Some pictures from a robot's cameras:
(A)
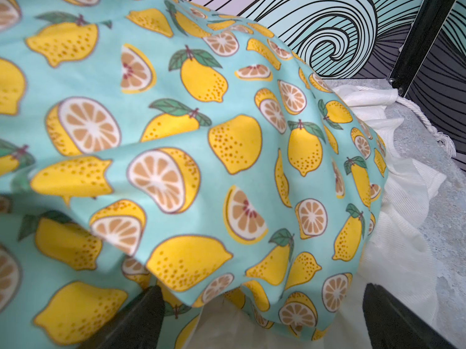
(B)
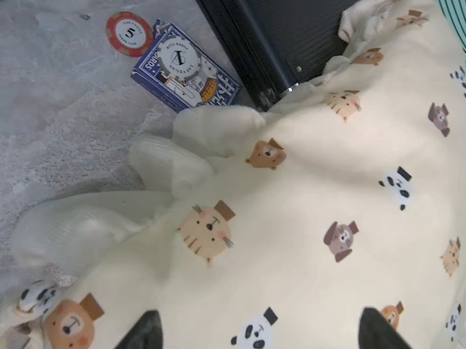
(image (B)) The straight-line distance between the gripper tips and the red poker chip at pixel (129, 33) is 10 inches.
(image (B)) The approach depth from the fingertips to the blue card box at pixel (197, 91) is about 8 inches.
